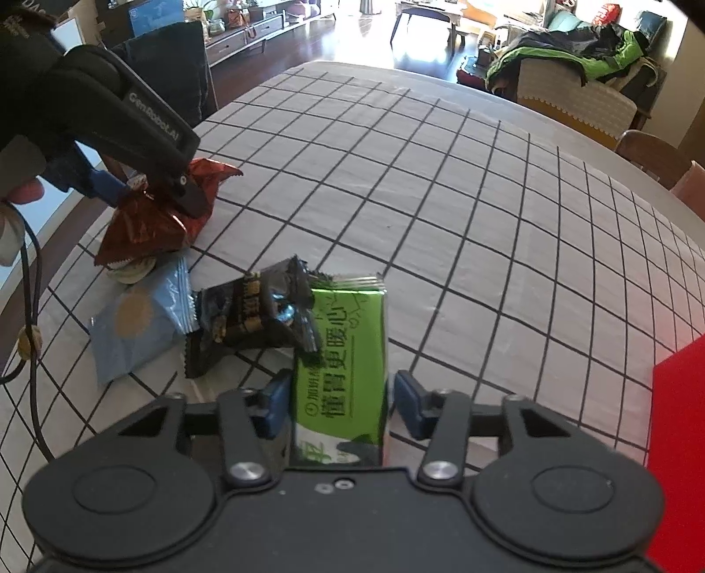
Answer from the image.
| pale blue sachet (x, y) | x=137, y=326 |
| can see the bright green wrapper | Yes. |
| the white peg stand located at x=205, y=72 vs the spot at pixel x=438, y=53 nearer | No white peg stand in this image. |
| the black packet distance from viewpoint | 5.8 inches. |
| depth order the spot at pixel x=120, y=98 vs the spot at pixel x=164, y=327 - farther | The spot at pixel x=164, y=327. |
